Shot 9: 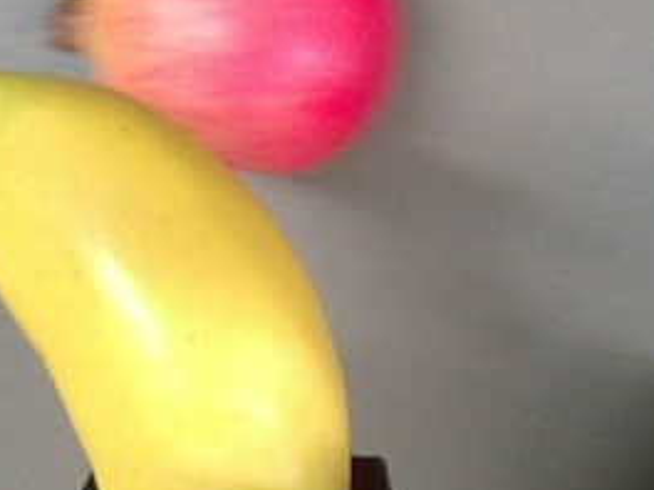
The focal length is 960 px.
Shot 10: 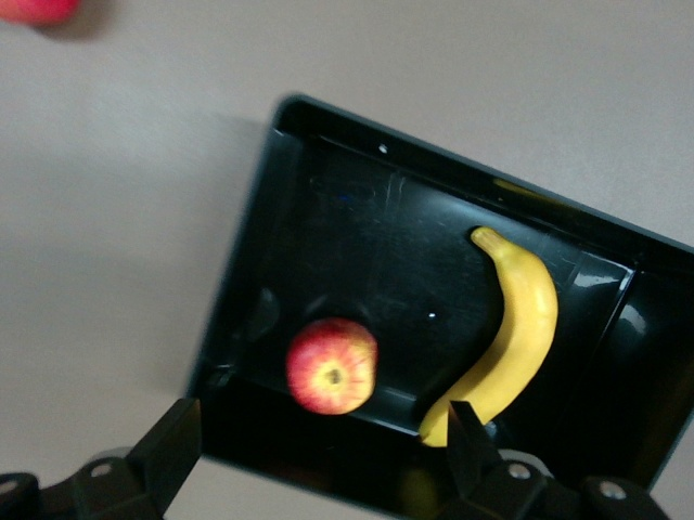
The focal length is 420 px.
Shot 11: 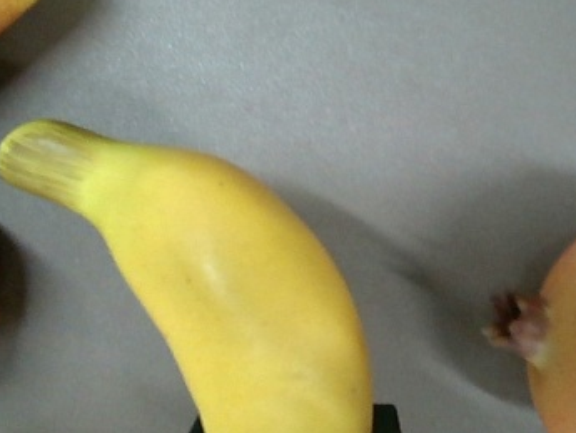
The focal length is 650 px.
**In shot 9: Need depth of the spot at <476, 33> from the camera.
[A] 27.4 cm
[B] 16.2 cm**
[A] 27.4 cm

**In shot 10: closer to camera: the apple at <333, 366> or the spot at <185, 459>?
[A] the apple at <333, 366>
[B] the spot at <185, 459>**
[B] the spot at <185, 459>

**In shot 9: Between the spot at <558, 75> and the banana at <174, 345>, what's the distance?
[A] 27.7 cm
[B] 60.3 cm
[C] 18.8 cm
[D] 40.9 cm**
[C] 18.8 cm

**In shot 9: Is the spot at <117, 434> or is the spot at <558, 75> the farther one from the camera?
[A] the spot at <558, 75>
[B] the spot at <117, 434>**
[A] the spot at <558, 75>

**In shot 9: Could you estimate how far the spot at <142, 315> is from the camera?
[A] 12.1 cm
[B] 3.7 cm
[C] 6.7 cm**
[A] 12.1 cm

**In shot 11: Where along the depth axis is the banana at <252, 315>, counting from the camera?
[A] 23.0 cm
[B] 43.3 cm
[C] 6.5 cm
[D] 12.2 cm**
[D] 12.2 cm

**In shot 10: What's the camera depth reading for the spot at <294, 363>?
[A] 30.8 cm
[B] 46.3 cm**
[A] 30.8 cm

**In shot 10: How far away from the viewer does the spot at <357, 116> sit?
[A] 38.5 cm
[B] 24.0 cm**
[B] 24.0 cm

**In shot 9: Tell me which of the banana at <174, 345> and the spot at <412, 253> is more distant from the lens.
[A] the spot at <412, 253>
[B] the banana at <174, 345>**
[A] the spot at <412, 253>

